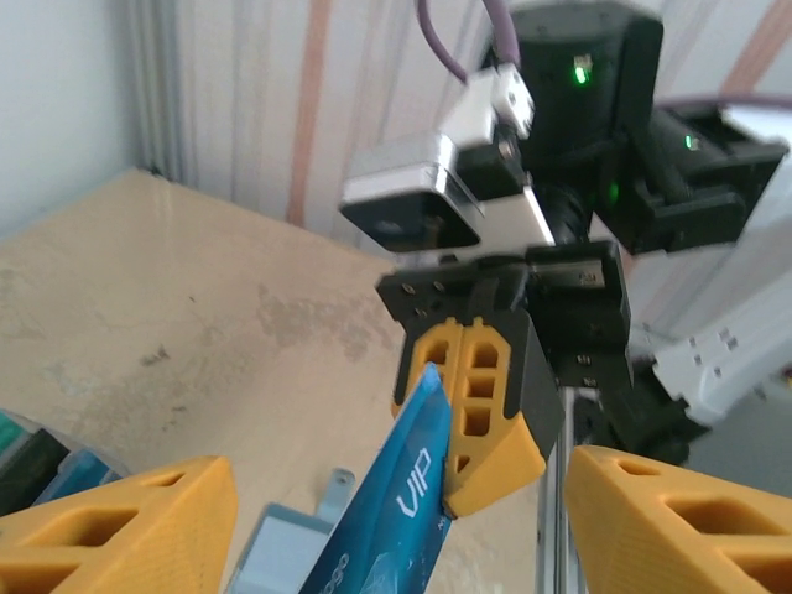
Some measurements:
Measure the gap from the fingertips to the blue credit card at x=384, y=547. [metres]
About 0.051 m from the blue credit card at x=384, y=547.

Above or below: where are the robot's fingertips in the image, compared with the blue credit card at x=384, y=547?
In the image, the robot's fingertips are above the blue credit card at x=384, y=547.

